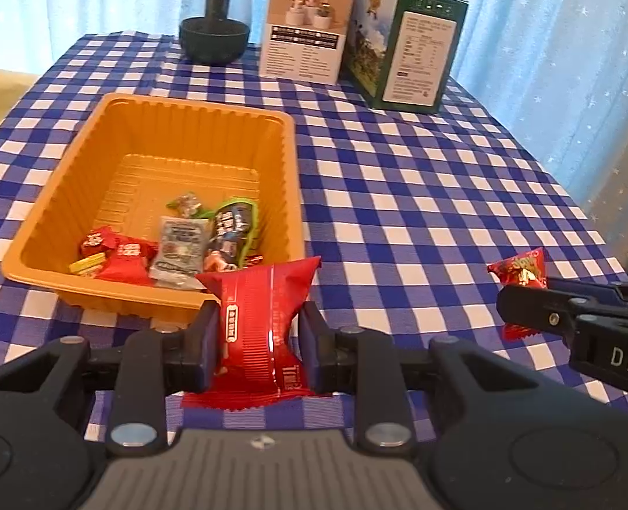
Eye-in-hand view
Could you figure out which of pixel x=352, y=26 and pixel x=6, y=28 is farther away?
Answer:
My answer is pixel x=6, y=28.
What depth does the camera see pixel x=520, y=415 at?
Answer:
About 2.6in from the camera.
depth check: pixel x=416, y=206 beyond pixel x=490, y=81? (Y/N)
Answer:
N
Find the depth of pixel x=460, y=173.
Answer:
About 22.7in.
